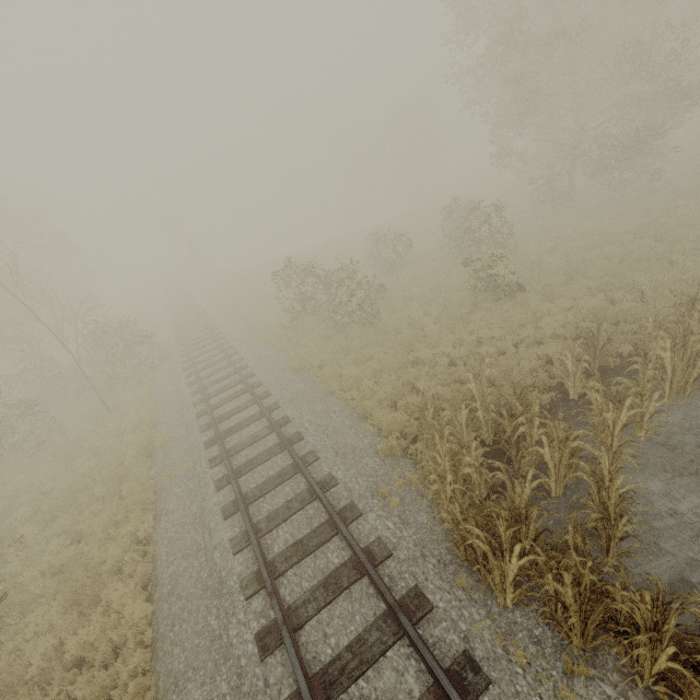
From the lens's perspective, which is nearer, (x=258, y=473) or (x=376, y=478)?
(x=376, y=478)

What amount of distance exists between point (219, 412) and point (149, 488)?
2974 mm

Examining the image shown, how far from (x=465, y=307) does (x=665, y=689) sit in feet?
37.9

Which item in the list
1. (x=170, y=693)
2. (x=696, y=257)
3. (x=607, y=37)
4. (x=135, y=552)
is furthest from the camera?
(x=607, y=37)

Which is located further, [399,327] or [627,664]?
[399,327]

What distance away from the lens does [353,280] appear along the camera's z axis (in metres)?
15.4

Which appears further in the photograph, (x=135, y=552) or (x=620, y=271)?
(x=620, y=271)

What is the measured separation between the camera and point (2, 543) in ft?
32.9

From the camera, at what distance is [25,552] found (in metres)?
9.31

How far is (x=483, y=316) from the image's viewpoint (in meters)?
13.5

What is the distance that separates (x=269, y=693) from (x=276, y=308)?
60.4 ft

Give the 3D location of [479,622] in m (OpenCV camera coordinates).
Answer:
(1.82, 3.83, 4.91)

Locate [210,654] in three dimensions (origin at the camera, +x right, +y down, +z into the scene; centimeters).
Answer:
(-226, 493, 566)

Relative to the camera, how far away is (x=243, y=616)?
5.89 meters

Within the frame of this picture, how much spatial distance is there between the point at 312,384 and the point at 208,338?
1001 cm

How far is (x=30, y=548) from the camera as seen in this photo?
9.58 metres

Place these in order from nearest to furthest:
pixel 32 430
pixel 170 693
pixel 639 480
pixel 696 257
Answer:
pixel 170 693, pixel 639 480, pixel 696 257, pixel 32 430

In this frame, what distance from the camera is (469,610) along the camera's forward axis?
5066mm

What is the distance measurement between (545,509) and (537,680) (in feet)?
9.82

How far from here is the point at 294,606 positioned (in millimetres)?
5723

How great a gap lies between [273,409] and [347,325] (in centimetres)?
674
